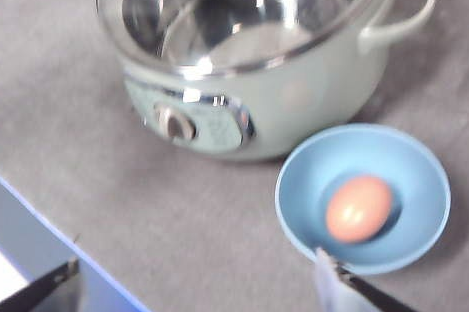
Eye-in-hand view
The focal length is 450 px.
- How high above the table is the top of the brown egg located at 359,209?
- Measured up from the table, the highest point of the brown egg located at 359,209 is at 4.1 cm.
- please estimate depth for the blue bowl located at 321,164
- In this image, the depth of the blue bowl located at 321,164 is roughly 38.0 cm.
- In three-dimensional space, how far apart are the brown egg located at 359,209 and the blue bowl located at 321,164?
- The blue bowl located at 321,164 lies at a distance from the brown egg located at 359,209 of about 5.5 cm.
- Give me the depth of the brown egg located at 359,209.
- The z-distance from the camera to the brown egg located at 359,209 is 34.4 cm.
